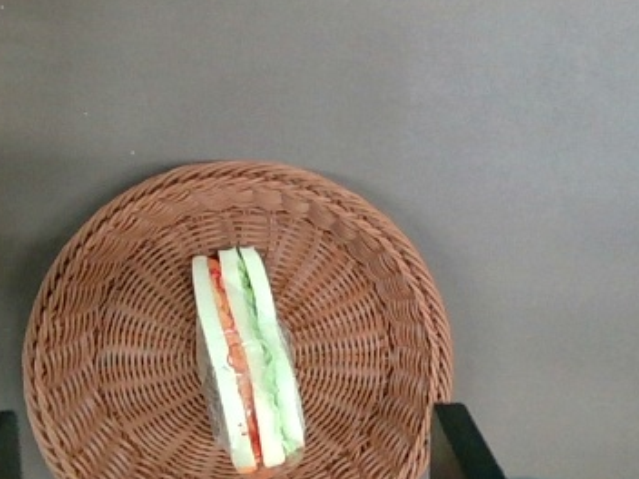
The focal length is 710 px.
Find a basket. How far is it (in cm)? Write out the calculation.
Location: (108, 349)
Edges: (22, 367), (451, 367)
Span in the image = 451 - 22 = 429 px
Actual span ~ 29.3 cm
Depth = focal length * actual span / span in the image = 710 * 29.3 / 429 = 48.5 cm
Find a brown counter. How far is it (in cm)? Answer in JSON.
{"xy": [469, 2], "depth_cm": 52.4}
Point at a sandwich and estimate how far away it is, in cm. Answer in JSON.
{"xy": [247, 358], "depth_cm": 44.3}
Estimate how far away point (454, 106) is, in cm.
53.0
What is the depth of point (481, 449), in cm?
12.6
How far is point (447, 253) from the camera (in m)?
0.538
